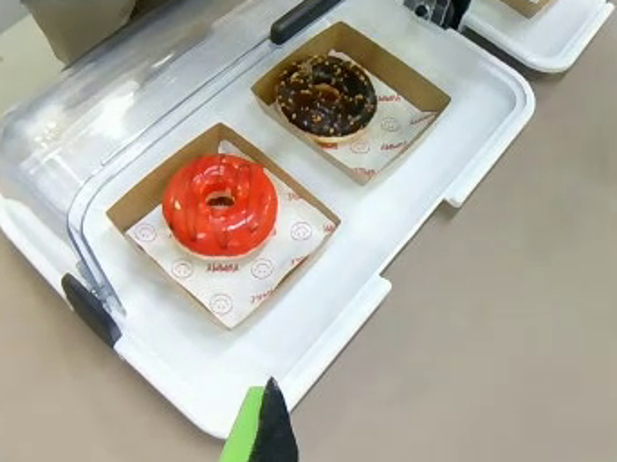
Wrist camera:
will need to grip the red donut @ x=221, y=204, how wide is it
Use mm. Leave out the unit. 92
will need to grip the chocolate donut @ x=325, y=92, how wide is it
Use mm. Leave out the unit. 89
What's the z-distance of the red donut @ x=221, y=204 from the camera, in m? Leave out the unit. 0.512
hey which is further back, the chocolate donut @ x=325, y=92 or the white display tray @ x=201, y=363 chocolate donut
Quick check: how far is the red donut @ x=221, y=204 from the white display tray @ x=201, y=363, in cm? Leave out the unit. 12.9
